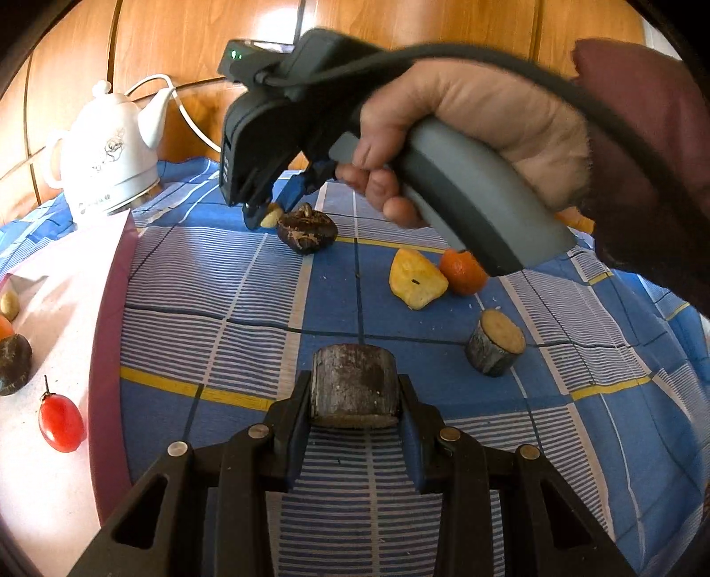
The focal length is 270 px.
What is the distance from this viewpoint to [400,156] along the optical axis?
0.312 feet

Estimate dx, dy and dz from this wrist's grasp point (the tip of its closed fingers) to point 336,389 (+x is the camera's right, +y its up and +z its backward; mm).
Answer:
(-6, 7, 41)

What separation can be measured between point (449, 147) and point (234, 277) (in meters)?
0.149

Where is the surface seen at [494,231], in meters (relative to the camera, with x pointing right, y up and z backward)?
(0.051, 0.028, -0.086)

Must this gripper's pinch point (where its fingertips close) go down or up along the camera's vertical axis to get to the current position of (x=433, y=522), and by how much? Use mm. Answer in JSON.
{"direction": "down", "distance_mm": 49}

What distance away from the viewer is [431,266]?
0.555 ft

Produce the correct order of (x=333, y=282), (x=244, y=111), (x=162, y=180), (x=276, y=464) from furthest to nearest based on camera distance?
(x=162, y=180) > (x=333, y=282) > (x=244, y=111) > (x=276, y=464)

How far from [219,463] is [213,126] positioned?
1.560ft

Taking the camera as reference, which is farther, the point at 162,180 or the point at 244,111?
the point at 162,180

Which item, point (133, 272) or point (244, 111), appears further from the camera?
point (133, 272)

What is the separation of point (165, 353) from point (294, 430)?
0.298 ft

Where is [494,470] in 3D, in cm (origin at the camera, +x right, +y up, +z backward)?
(4.1, -4.6, -6.0)

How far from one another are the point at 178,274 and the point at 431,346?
175mm

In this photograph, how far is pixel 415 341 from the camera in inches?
6.06

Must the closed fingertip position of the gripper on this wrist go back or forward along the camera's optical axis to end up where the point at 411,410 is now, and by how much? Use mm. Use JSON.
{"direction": "back", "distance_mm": 45}

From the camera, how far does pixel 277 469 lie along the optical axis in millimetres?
62

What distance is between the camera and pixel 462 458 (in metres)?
0.062

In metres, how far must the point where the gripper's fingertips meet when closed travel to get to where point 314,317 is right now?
0.045

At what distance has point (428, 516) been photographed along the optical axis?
81mm

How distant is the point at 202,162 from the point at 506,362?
1.646 ft

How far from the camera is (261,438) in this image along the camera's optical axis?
7.1 cm

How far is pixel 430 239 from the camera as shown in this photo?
25.1 centimetres

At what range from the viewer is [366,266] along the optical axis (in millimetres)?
203

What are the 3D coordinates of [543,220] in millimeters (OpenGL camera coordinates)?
(64, 30, -72)

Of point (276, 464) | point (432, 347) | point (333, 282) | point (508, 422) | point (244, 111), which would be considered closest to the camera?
point (276, 464)

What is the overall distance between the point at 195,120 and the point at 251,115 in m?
0.399

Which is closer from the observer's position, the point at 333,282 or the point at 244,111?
the point at 244,111
